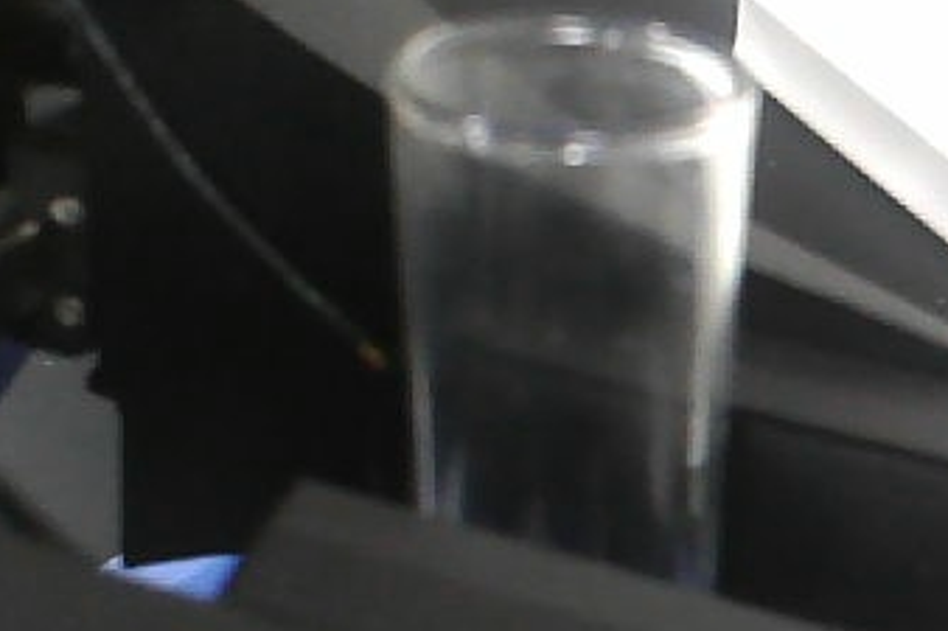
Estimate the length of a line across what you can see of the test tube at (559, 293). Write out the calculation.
Physical size ≈ 2.4 cm
Edge pixels: (401, 280), (736, 309)
Apparent size = √((736 − 401)² + (309 − 280)²) = 336 px
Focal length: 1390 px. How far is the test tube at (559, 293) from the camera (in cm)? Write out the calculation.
Depth = focal length × physical size ÷ apparent size = 1390 × 2.4 ÷ 336 = 9.9 cm
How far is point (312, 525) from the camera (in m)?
0.069
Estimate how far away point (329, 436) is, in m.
0.129
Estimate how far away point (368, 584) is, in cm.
6.7
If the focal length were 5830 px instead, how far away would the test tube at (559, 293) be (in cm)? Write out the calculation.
Depth = focal length × physical size ÷ apparent size = 5830 × 2.4 ÷ 336 = 41.6 cm
